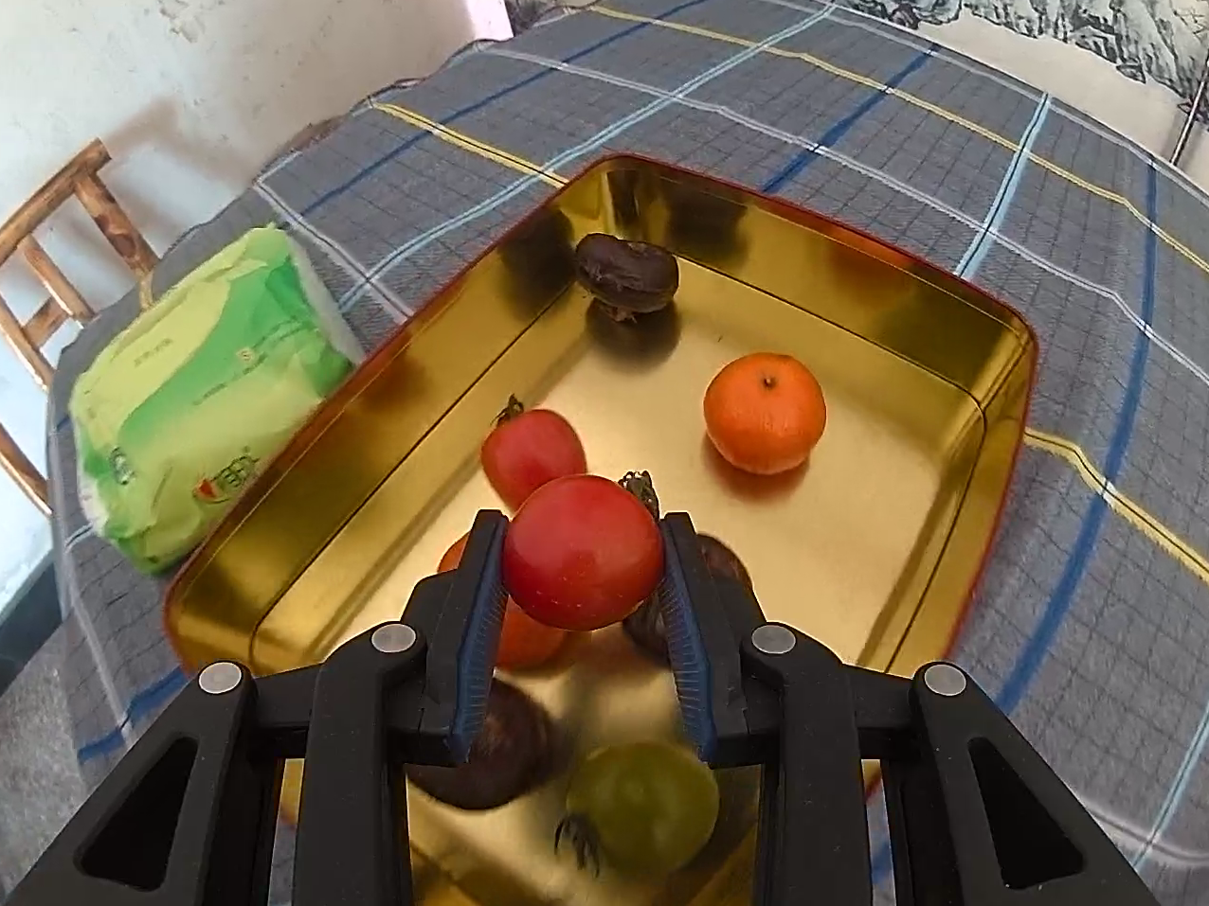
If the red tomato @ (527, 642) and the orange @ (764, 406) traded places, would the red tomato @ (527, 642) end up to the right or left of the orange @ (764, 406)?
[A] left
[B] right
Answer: B
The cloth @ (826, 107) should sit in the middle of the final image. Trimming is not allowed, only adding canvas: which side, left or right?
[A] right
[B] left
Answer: A
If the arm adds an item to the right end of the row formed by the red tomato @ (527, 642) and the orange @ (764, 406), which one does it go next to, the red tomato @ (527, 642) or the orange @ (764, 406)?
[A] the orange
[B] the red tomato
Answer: A
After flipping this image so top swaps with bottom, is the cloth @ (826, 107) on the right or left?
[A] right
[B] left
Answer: A
